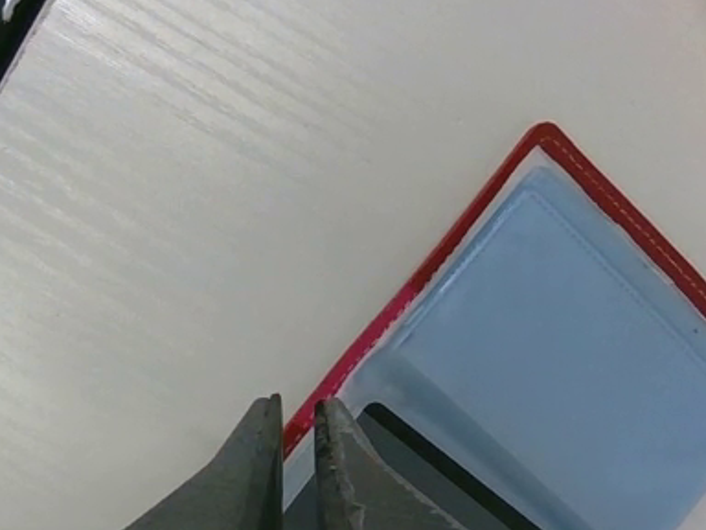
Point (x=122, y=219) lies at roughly 7.2 inches from the camera.
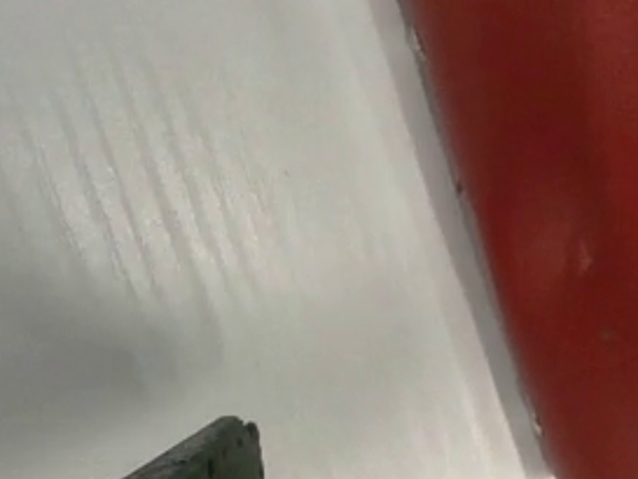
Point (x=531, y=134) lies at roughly 6.5 inches from the camera.
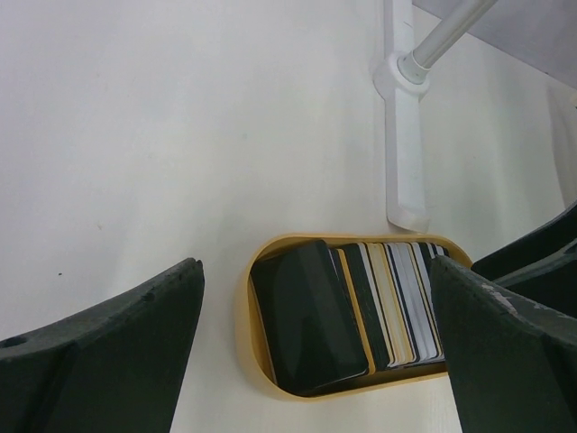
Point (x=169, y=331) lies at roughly 4.6 inches from the camera.
